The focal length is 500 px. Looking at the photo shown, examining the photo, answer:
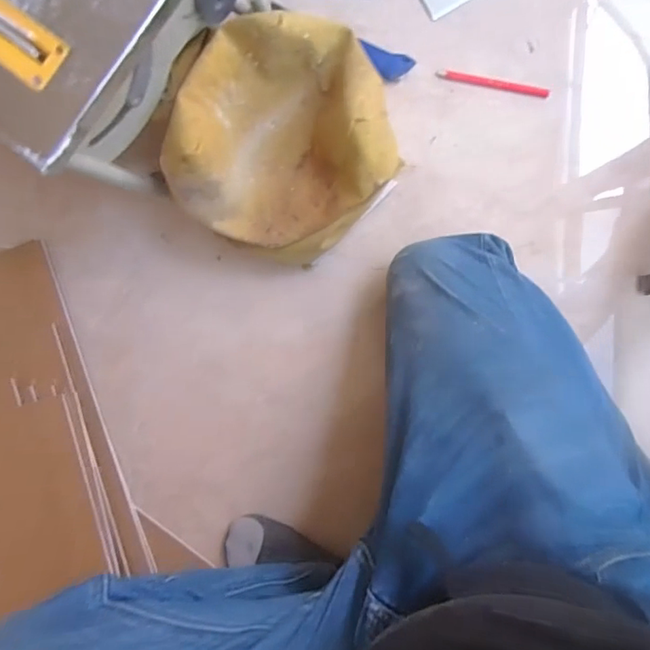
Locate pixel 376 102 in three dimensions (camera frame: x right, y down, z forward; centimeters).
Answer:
(5.8, -25.1, 53.8)

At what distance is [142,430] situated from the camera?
30.48 inches

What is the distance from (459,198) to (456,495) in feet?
1.32

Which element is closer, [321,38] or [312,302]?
[321,38]

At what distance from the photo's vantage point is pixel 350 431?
756mm

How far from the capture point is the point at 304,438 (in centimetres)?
77.6

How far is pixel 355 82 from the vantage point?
52.9 cm

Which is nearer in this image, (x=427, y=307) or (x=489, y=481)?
(x=489, y=481)

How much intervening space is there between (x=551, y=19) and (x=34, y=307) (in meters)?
0.84

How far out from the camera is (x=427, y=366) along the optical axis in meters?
0.52

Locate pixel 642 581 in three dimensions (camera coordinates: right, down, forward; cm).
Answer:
(26.2, 20.8, 42.5)

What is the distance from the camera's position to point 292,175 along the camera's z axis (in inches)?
24.97

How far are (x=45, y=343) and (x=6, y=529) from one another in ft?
0.87

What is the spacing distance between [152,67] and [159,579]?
1.665 feet

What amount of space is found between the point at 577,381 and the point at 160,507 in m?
0.60

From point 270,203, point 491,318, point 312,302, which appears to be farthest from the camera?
point 312,302

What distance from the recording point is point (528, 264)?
2.240ft

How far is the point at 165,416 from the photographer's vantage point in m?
0.77

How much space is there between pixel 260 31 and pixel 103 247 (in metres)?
0.41

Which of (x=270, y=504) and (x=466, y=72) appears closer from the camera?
(x=466, y=72)

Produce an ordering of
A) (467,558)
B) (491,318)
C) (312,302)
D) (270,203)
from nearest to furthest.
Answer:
1. (467,558)
2. (491,318)
3. (270,203)
4. (312,302)

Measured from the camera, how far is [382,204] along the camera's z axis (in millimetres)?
685

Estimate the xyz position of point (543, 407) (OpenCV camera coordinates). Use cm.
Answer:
(20.7, 7.5, 47.5)
